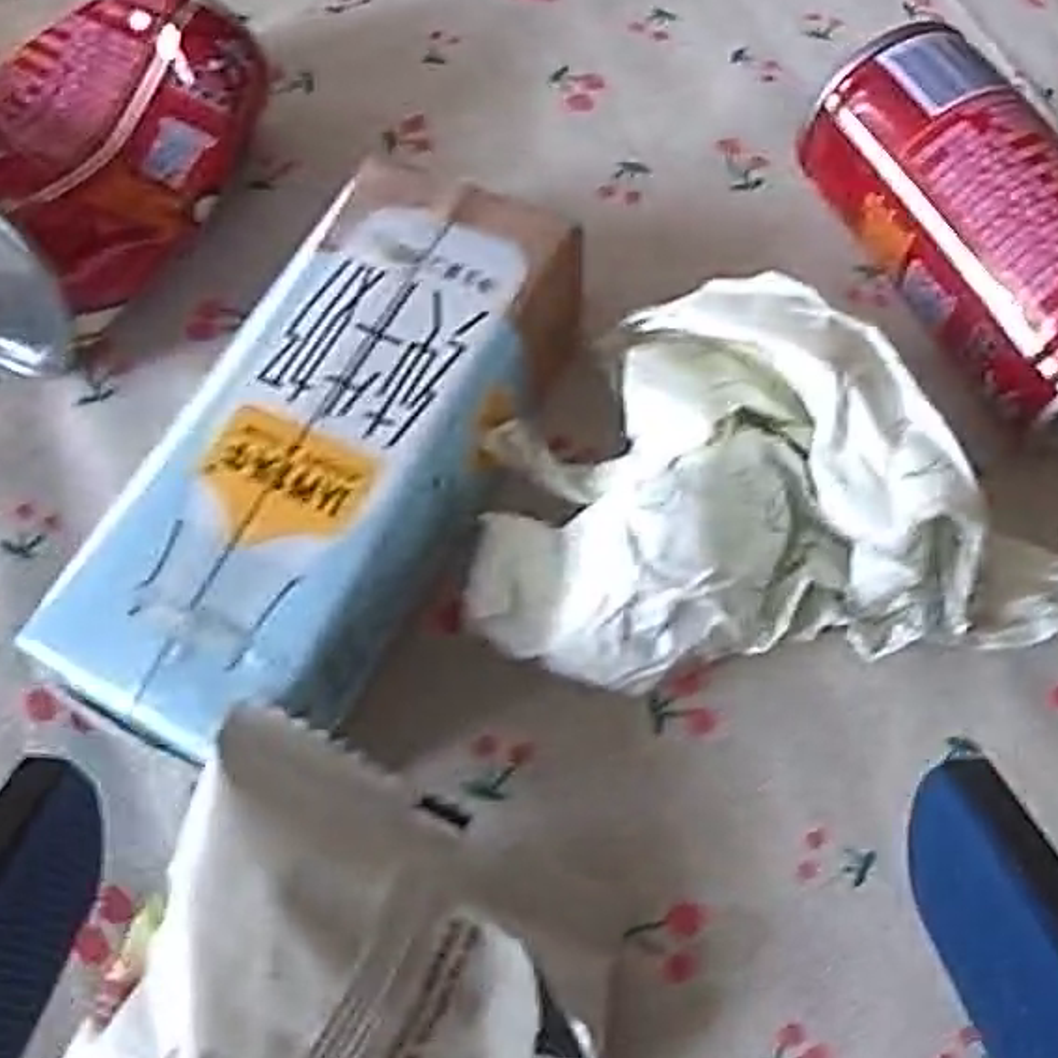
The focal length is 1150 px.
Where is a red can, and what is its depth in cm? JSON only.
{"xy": [958, 185], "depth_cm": 20.9}
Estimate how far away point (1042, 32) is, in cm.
29.9
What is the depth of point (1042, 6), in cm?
30.6
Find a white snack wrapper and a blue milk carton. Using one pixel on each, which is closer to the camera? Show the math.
White snack wrapper: pixel (357, 1036), depth ≈ 15.0 cm
Blue milk carton: pixel (273, 538), depth ≈ 17.8 cm
Comparison: 15.0 < 17.8
Closer to the camera: white snack wrapper
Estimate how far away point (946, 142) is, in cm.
21.1
